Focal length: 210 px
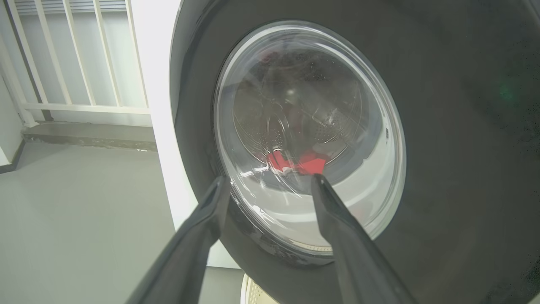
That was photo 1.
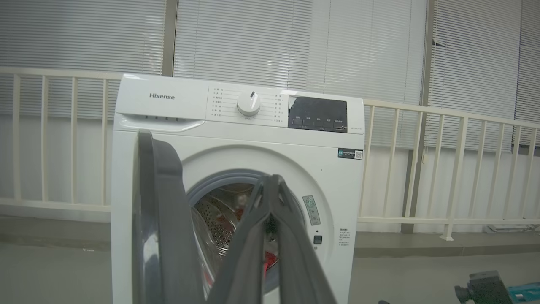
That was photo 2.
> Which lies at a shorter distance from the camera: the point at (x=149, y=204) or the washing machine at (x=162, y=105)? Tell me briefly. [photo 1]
Closer: the washing machine at (x=162, y=105)
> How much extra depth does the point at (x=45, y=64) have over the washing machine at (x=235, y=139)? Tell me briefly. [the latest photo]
Something like 71.2 cm.
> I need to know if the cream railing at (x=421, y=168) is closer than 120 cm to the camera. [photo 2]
no
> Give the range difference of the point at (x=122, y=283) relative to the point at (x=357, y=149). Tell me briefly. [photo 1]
12.9 cm behind.
